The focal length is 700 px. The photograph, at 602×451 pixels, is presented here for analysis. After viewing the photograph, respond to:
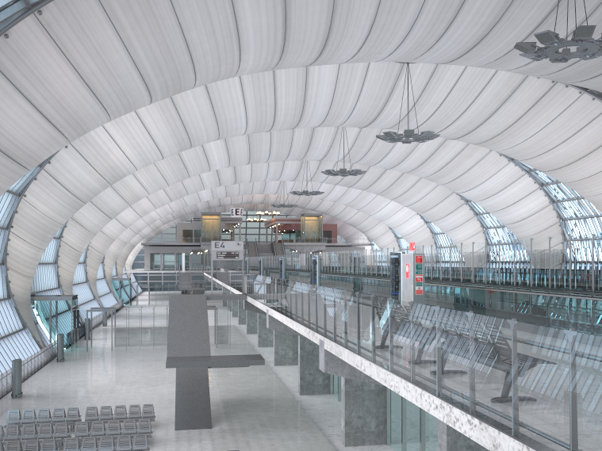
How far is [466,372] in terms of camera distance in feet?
23.7

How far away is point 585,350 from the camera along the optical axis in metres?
5.06

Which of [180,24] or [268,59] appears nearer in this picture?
[180,24]

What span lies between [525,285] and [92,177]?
34545mm

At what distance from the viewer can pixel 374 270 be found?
112ft

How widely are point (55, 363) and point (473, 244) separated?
3290 centimetres

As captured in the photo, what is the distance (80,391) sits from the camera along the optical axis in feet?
118

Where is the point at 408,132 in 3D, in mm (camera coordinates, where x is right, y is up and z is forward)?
(6455, 5576, 42369)

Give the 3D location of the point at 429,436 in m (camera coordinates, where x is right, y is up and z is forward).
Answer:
(3.87, -6.37, 20.82)

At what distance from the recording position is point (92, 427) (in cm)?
2507

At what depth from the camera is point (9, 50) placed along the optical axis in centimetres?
2556

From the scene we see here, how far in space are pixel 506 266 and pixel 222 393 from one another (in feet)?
63.0

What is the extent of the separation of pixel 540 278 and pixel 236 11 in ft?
54.4

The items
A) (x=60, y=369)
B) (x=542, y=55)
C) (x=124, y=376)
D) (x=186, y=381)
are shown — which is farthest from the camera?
(x=60, y=369)

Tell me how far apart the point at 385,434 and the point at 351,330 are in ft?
46.7

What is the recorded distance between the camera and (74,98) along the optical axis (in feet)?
94.5

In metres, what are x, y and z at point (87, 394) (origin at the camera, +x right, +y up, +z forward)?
(-10.56, -8.39, 35.06)

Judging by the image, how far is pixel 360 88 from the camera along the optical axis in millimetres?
47180

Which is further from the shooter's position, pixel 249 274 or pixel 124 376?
pixel 124 376

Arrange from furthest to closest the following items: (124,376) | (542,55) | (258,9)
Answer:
(124,376), (258,9), (542,55)

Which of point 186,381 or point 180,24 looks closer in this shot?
point 180,24

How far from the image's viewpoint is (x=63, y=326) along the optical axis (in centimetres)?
5175

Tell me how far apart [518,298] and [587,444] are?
11456mm
